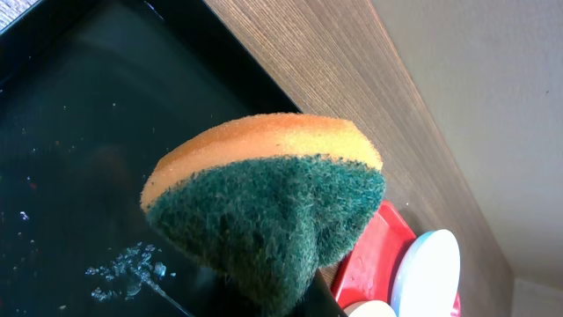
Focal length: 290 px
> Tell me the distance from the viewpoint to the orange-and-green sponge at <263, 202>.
63 millimeters
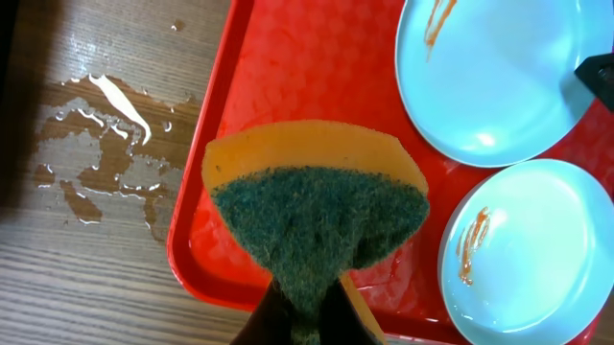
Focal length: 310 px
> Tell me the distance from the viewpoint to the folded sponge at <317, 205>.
67 millimeters
